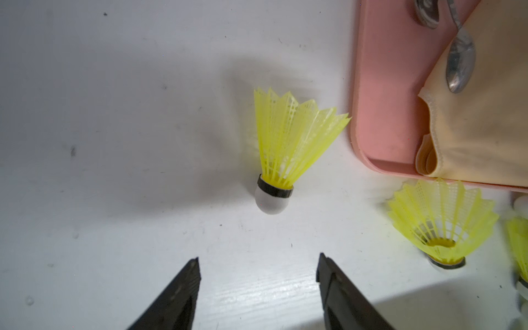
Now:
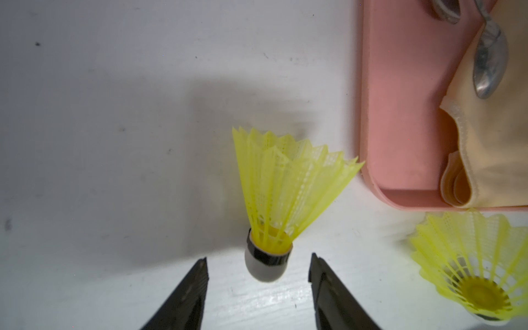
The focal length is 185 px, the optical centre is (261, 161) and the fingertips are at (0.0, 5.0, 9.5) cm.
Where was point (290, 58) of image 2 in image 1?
[300, 45]
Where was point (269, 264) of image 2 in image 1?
[276, 196]
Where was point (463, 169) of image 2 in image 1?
[432, 145]
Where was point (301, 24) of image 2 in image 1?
[310, 19]
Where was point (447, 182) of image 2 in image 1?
[421, 158]
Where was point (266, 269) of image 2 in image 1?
[273, 200]
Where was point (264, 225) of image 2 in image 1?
[274, 163]
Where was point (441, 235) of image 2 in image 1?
[414, 202]
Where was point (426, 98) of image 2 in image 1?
[408, 88]
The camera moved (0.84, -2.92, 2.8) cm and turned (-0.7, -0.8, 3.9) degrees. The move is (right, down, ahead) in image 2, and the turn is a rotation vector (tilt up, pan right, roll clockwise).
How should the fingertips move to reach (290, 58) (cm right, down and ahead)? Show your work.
Same point in image 1: (300, 45)
Lens distortion: small, but non-square pixels can throw off triangulation
Depth ≈ 12.0 cm
Right of the camera ≈ 1.9 cm
Down from the camera ≈ -6.3 cm
From the fingertips = (right, down, depth) - fingertips = (1.9, -6.3, 12.0) - (0.0, 5.0, 9.5) = (1.9, -11.3, 2.5) cm
Is that point where the fingertips would close? no
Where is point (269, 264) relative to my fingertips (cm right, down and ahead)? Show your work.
Same point in image 1: (276, 196)
Lens distortion: small
Corrected for the turn = (276, 196) rotated by (0.7, 0.8, -3.9) degrees = (281, 193)
Parallax in y = 193 - 264 = -71 px
Pixels from centre = 193 - 161 = 32 px
Depth = (focal length × move down - pixels from centre × move ahead) / parallax = (185 × (-2.92) - 32 × 2.8) / (-71) = (-540.2 - 89.6) / (-71) = -629.8 / (-71) = 8.9 cm
Right of the camera ≈ 0.4 cm
Down from the camera ≈ 4.6 cm
From the fingertips = (right, down, depth) - fingertips = (0.4, 4.6, 8.9) - (0.0, 5.0, 9.5) = (0.4, -0.4, -0.6) cm
Is that point where the fingertips would close? yes
